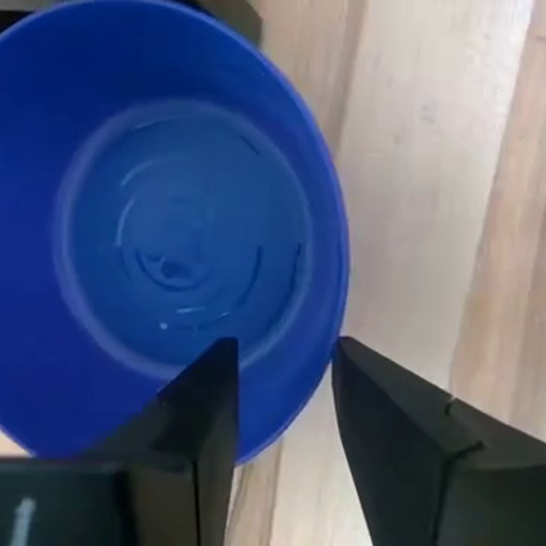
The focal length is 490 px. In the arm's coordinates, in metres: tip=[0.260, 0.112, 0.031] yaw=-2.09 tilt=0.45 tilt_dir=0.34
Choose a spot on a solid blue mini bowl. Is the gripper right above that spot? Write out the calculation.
Solid blue mini bowl: at (134, 228)
Where the gripper would land: (327, 330)
Error right in the image ~ -0.062 m
Error up in the image ~ 0.032 m
Image right, in the arm's axes = (cos(yaw), sin(yaw)) = (cos(-2.09), sin(-2.09)) = (-0.496, -0.868)
Image up, in the arm's axes = (-sin(yaw), cos(yaw)) = (0.868, -0.496)
Move = error right * image right + error up * image up = -0.062 * (-0.496, -0.868) + 0.032 * (0.868, -0.496) = (0.059, 0.038) m
New position = tip + move = (0.260, 0.112) + (0.059, 0.038) = (0.319, 0.150) m
Distance to move = sqrt(0.059**2 + 0.038**2) = 0.070 m
Lined up (within 0.02 m)? 0.070 >= 0.02, so no
